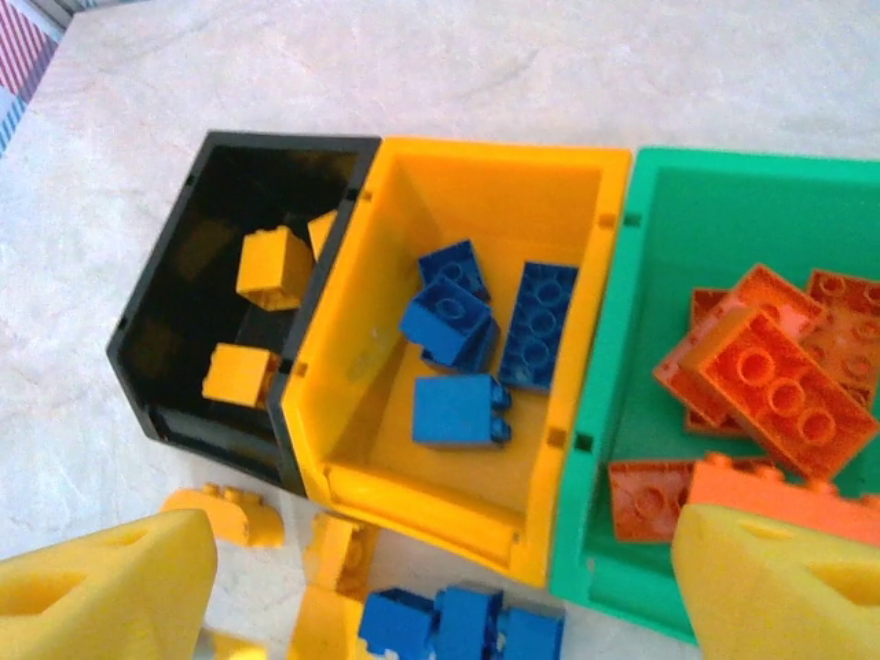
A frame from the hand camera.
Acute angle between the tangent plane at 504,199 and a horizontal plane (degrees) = 80 degrees
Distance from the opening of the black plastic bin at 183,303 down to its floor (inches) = 3.0 inches
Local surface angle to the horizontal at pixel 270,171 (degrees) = 89 degrees
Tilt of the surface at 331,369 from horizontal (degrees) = 85 degrees
